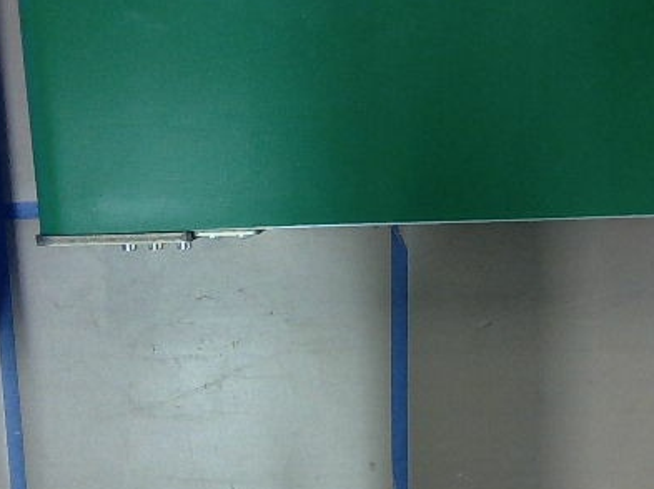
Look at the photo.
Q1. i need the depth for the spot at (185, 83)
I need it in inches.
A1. 15.2 inches.

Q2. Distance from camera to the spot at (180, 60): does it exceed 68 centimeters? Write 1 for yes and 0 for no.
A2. 0

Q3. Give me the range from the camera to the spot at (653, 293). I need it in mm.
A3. 457 millimeters.

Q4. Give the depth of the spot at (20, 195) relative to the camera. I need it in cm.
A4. 46.6 centimeters.

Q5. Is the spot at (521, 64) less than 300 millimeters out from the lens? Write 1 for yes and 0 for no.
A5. 0

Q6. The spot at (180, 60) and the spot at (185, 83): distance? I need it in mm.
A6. 11 millimeters.

